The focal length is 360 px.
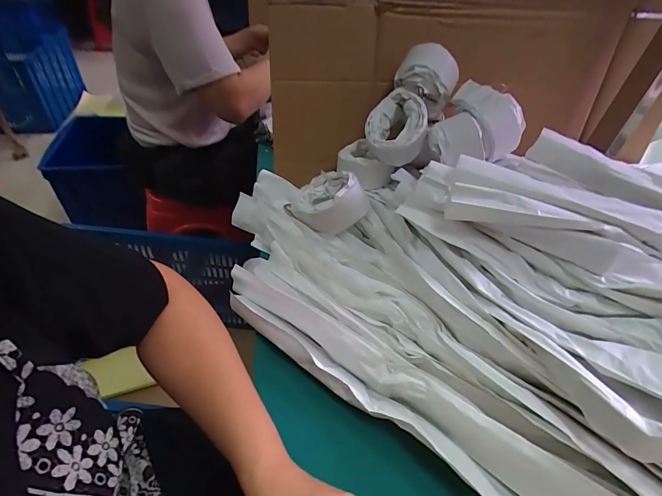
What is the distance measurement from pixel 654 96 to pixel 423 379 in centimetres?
58.4

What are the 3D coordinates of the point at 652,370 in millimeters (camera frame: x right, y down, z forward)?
(283, 108, 319)

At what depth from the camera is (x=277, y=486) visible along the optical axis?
0.258m

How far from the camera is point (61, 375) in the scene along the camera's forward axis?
0.222 meters

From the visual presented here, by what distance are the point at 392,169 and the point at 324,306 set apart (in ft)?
0.800

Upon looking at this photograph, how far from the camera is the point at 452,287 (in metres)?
0.420

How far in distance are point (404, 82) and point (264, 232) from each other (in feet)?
1.011

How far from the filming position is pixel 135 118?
2.986 feet

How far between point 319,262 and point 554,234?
0.909ft

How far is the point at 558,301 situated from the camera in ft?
1.295

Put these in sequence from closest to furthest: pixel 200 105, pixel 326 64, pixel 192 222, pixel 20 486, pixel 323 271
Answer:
pixel 20 486, pixel 323 271, pixel 326 64, pixel 200 105, pixel 192 222

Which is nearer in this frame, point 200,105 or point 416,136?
point 416,136

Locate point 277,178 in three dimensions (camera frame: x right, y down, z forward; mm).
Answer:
(-94, -123, 642)

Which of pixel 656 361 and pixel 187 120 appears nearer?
pixel 656 361

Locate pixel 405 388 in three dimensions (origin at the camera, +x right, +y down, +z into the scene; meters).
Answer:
(0.079, 0.148, 0.382)

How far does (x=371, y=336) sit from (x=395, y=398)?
0.070 metres

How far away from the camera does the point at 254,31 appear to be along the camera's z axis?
1071 mm

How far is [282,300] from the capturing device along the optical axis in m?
0.453

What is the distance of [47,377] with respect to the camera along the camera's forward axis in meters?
0.212

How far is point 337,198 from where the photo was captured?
485 mm

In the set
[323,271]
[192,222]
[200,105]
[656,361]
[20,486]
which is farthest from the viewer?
[192,222]

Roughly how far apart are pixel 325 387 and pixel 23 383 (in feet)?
0.901

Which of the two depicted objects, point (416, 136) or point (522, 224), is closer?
point (522, 224)
